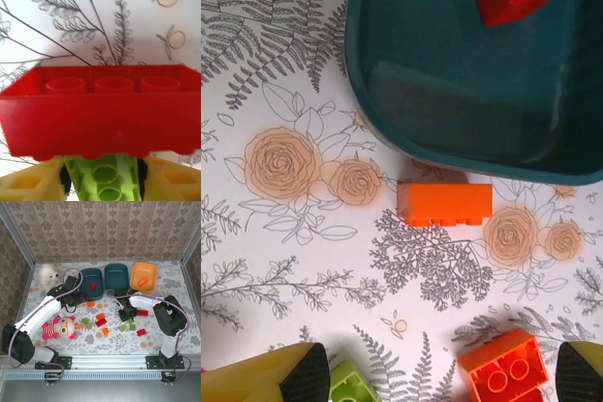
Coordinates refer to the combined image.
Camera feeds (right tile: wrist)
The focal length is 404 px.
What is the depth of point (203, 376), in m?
0.07
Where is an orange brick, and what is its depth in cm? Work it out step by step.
Location: (504, 371)
Opposite edges: (490, 341), (518, 397)
Span in the image = √((518 − 490)² + (397 − 341)²) = 63 px
Physical span ≈ 3.7 cm
Distance from the camera = focal length × physical span / span in the image = 404 × 3.7 / 63 = 23.7 cm
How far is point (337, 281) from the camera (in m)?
0.23
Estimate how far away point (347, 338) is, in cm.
23.4
